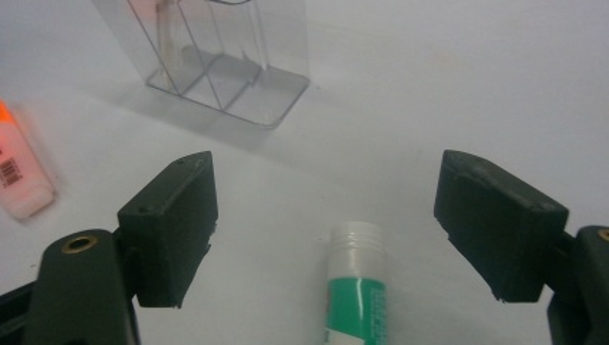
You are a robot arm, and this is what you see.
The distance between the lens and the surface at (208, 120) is 22.3 cm.
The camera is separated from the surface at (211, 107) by 22.7 cm.
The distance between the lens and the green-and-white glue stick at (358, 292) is 12.5 cm.
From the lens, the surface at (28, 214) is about 18.5 cm away.
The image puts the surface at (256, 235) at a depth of 17.0 cm.
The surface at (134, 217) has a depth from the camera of 6.5 cm.
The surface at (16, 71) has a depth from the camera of 27.7 cm.
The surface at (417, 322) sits 14.0 cm from the camera.
